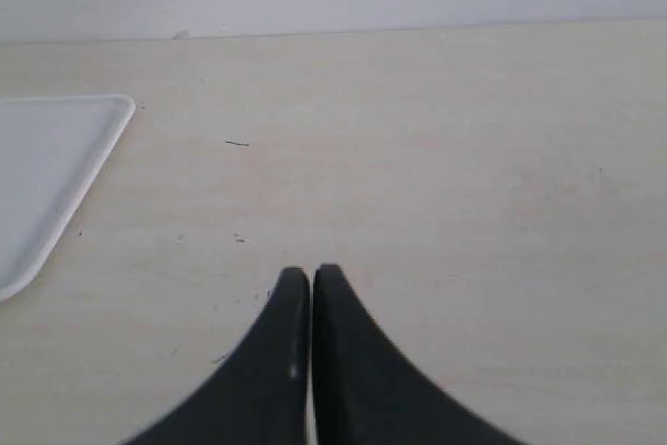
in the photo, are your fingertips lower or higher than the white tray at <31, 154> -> lower
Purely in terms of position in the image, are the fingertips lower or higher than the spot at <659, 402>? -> higher
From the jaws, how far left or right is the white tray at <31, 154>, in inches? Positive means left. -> +9.6
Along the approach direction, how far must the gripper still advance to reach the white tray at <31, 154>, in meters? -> 0.360
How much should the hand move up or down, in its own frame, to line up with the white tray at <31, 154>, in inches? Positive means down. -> +3.6
